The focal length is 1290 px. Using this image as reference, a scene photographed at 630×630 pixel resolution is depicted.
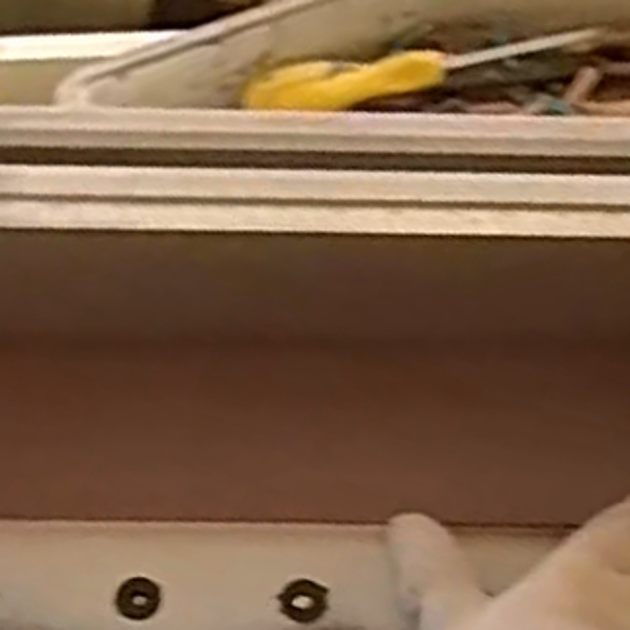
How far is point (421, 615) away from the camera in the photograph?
1.915 ft

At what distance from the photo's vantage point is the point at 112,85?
2.263ft

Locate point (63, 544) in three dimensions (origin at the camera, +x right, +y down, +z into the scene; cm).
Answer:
(-12.0, 10.9, 60.4)

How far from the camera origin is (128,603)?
587 mm

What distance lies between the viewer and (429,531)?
0.607 metres

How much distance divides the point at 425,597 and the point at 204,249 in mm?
225

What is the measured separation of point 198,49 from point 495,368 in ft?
0.757

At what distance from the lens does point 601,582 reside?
559 mm

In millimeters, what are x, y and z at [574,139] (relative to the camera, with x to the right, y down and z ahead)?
(124, -82, 653)

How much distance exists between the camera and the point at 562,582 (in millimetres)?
557

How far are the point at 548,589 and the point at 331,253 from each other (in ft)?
0.738

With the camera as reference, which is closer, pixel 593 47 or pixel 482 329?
pixel 482 329

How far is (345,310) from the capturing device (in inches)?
27.42

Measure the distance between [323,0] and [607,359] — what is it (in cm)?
25.2

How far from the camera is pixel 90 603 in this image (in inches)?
23.00

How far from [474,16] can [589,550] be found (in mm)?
346

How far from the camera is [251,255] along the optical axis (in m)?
0.695

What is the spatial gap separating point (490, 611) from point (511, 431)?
0.148m

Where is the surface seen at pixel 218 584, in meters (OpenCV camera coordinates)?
(-0.045, 0.126, 0.595)
